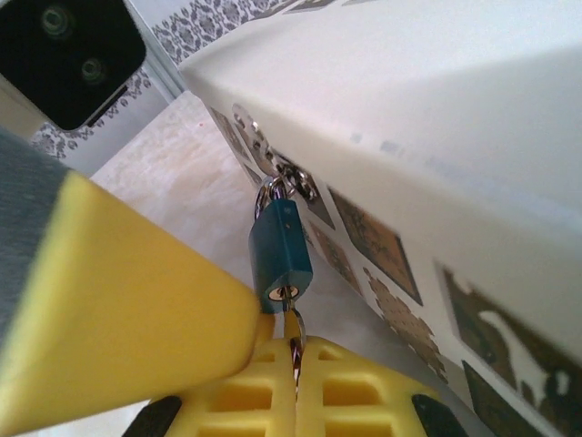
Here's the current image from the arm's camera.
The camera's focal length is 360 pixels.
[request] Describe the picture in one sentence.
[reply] A yellow gripper holds a key in a teal padlock that hangs from a metal latch on a white object decorated with brown pictures.
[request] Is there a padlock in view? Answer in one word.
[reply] Yes
[request] Which is more close to camera, the small blue padlock at column 280, row 250 or the point at column 95, row 88?
[reply] the small blue padlock at column 280, row 250
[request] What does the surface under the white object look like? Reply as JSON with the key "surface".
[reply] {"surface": "pale, mottled"}
